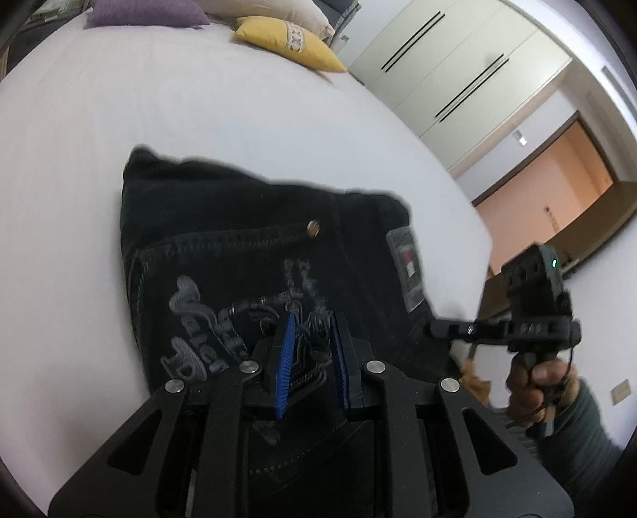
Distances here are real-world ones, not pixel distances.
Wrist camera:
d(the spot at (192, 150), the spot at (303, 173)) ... 14.1 cm
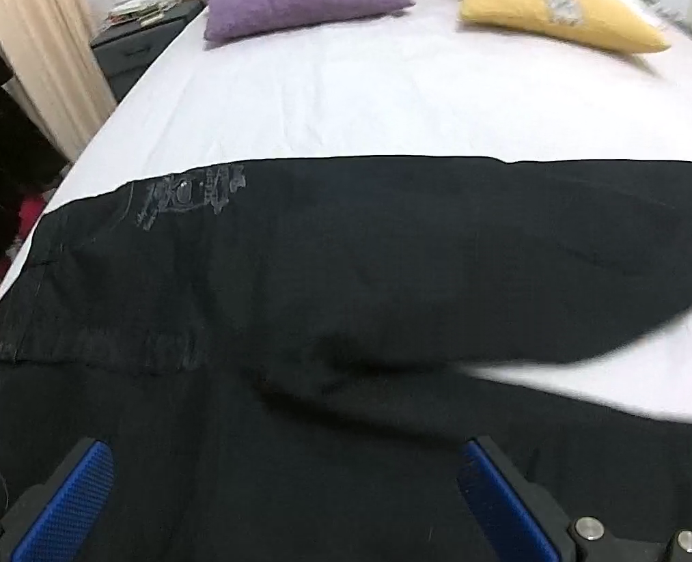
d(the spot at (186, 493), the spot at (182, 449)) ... 2.4 cm
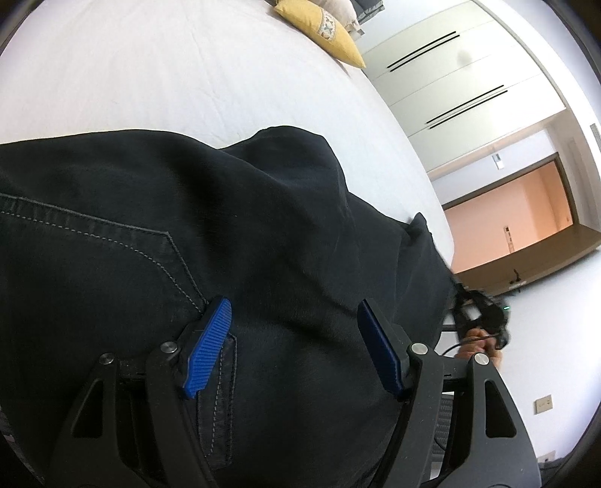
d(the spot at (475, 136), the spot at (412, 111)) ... 70.1 cm
